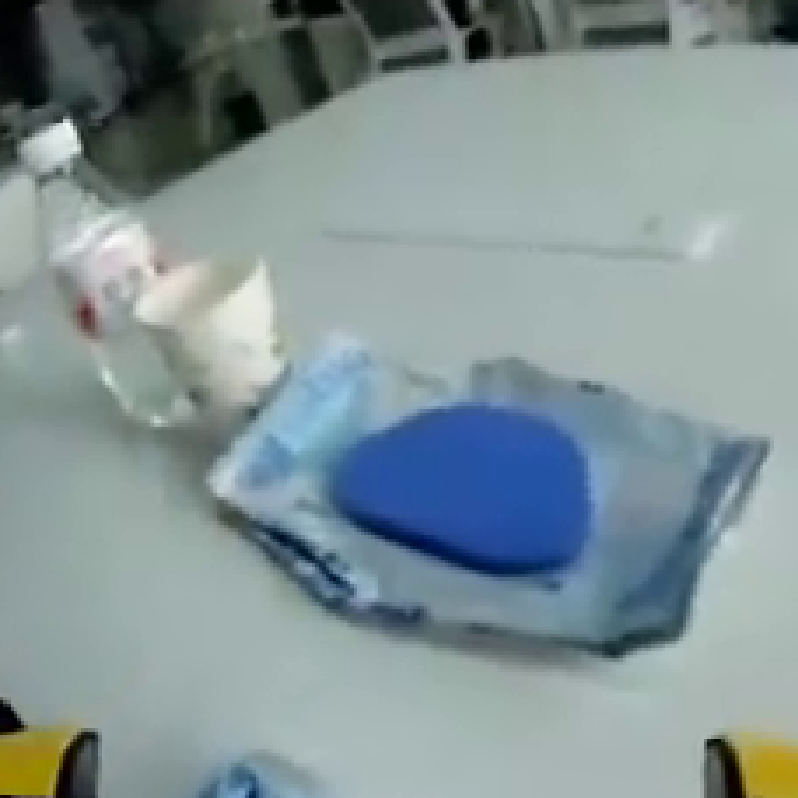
Query: Should the camera pan left to bring the cup to the centre of the shot?
Result: yes
Query: If I drag the bottle near (99, 246) straight away from the cup, which way does it move in the image, left or right?
Result: left
